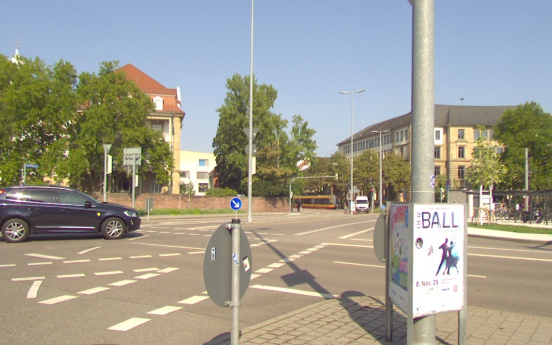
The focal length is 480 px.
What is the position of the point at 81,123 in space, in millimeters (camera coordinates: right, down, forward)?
(-27993, -6837, 68201)

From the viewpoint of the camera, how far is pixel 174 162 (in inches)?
2567

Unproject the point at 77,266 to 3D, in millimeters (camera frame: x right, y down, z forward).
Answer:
(-4048, 1867, 9631)

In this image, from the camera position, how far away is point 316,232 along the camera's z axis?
1924cm

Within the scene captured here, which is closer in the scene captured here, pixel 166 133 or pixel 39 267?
pixel 39 267

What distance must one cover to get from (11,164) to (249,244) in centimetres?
5363

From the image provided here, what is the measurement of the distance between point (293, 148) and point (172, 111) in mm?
20551

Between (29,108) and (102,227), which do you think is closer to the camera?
(102,227)

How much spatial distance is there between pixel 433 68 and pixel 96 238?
12.8 meters

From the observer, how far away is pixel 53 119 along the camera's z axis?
5733 centimetres

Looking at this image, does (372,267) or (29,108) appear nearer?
(372,267)

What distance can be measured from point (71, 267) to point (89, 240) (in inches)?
196

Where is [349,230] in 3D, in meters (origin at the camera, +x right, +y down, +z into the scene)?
(3.28, 2.54, 21.80)

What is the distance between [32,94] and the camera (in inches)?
2207

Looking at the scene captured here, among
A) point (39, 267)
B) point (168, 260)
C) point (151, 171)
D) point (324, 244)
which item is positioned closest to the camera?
point (39, 267)

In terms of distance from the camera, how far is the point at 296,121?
79.7 metres

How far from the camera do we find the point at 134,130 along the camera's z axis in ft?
199

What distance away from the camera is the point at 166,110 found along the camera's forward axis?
77695 millimetres

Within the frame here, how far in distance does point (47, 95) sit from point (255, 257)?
56431mm

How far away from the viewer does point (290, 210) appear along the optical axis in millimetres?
71231

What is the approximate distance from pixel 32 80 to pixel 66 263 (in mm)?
55196

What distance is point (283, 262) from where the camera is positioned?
10550mm

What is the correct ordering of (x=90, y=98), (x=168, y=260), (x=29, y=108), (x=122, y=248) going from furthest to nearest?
(x=90, y=98)
(x=29, y=108)
(x=122, y=248)
(x=168, y=260)
